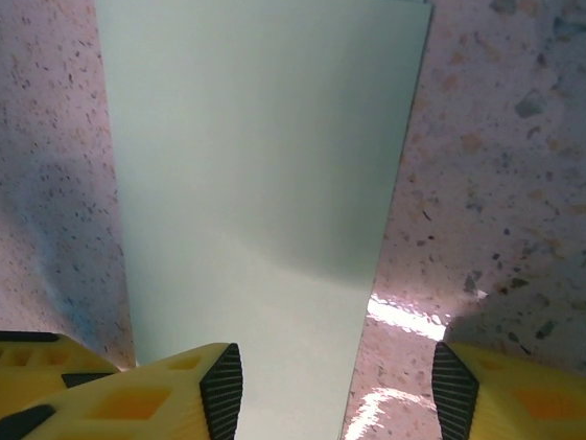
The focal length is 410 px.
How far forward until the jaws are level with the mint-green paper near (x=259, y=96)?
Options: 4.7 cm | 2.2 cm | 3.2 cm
3.2 cm
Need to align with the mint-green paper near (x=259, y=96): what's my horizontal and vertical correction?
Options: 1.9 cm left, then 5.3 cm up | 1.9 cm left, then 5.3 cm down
1.9 cm left, then 5.3 cm up
